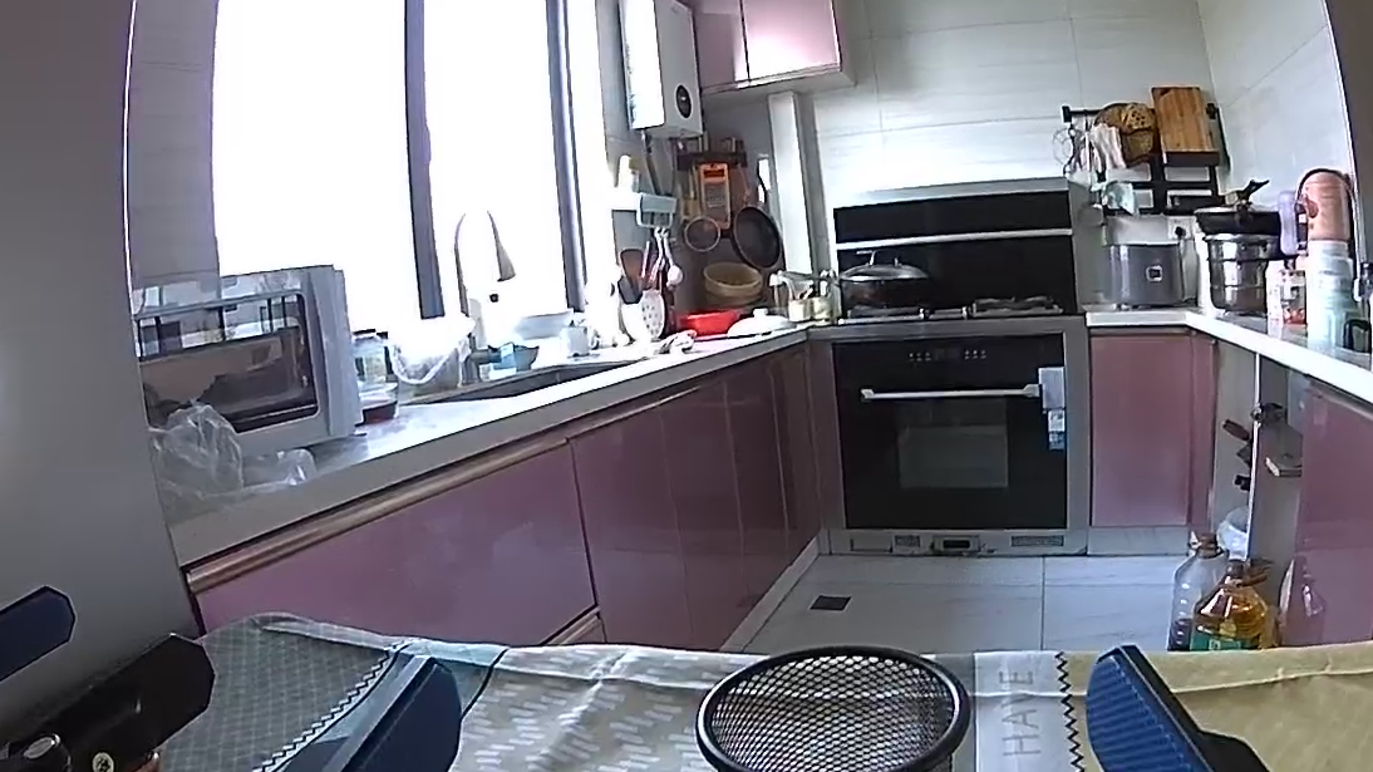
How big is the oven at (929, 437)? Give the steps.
True size ≈ 82.5 cm
Edges: (838, 438), (1088, 436)
Size in the image = √((1088 − 838)² + (438 − 436)²) = 250 px
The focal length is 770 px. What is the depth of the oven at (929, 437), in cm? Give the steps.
Depth = focal length × true size / size in the image = 770 × 82.5 / 250 = 254.1 cm
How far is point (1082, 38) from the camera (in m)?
2.48
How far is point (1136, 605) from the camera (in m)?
2.00
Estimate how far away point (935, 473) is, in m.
2.52
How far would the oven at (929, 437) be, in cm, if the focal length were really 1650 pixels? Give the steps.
Depth = focal length × true size / size in the image = 1650 × 82.5 / 250 = 544.5 cm
